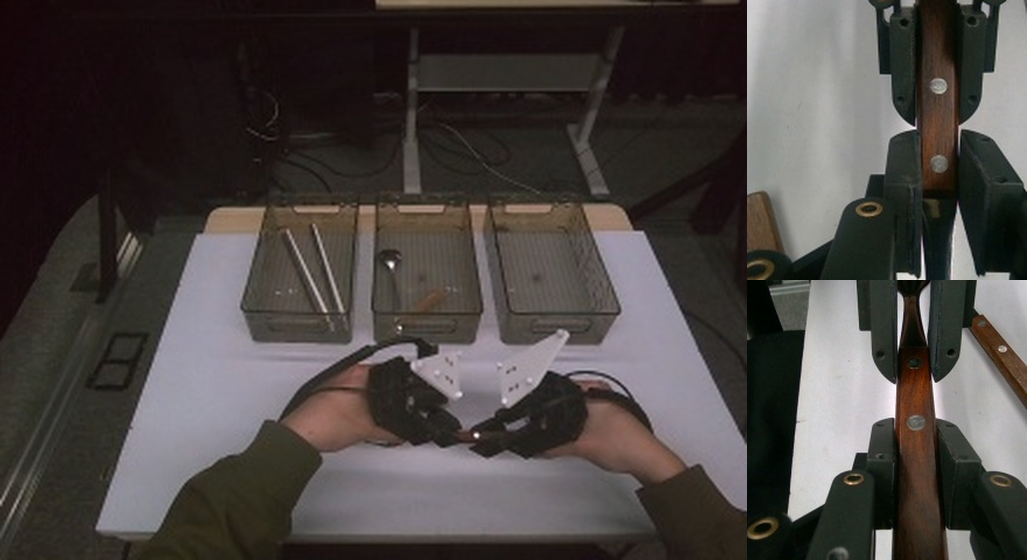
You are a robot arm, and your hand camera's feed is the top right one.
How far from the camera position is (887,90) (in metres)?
0.200

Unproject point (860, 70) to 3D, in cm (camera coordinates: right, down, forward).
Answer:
(-1.6, -4.3, 20.4)

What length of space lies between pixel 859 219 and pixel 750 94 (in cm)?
16.0

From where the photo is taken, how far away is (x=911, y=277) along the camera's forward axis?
0.165 meters

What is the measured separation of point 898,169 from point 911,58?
0.033 metres

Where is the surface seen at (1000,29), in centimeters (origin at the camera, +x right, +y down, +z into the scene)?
(7.7, -7.5, 21.3)

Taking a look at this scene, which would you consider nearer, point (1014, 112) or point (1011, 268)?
point (1011, 268)

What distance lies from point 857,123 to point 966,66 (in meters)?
0.111

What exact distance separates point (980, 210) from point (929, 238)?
0.022 metres

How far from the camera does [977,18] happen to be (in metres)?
0.087

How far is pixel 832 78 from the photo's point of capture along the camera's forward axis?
7.98 inches

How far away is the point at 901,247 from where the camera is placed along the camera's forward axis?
0.075 meters

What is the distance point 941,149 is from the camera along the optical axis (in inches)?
3.67

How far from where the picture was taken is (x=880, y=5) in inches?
4.12

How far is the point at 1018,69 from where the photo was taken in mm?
204

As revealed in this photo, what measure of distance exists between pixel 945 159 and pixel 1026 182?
109 mm

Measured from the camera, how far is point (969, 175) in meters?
0.083

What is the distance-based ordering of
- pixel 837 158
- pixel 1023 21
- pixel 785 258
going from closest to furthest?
1. pixel 785 258
2. pixel 837 158
3. pixel 1023 21

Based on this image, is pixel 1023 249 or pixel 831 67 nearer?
pixel 1023 249

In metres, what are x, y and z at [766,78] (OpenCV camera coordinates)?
(-0.073, -0.038, 0.203)

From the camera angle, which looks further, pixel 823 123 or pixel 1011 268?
pixel 823 123

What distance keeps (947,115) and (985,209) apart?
3.2 centimetres

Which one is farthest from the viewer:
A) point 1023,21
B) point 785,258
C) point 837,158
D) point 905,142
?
point 1023,21
